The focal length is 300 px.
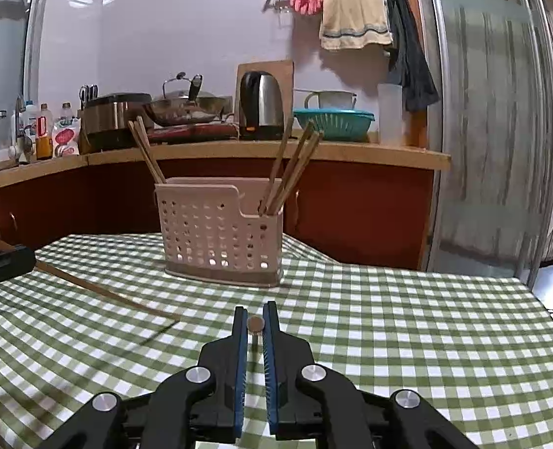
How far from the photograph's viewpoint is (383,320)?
0.34 metres

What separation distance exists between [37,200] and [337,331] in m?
0.94

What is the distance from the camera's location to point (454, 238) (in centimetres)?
144.4

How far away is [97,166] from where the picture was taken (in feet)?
3.04

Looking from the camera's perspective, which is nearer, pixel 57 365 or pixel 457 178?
pixel 57 365

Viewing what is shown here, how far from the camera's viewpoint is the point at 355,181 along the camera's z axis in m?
0.71

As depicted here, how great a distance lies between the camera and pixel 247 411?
0.22m

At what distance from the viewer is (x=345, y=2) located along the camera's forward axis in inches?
38.02

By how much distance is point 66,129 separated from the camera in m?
1.06

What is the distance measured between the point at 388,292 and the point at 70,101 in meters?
1.53

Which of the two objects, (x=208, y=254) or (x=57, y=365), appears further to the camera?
(x=208, y=254)

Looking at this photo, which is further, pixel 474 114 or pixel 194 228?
pixel 474 114

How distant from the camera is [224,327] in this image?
1.093 feet

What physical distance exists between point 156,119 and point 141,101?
17.2 centimetres

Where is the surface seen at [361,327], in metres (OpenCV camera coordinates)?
(0.102, 0.120, 0.335)

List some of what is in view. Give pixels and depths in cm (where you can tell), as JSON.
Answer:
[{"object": "sticks", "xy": [291, 170], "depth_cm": 35.4}, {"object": "chopstick", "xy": [112, 295]}]

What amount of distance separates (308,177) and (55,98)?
57.78 inches

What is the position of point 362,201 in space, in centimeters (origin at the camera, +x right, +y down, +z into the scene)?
(21.1, -5.8, 72.7)
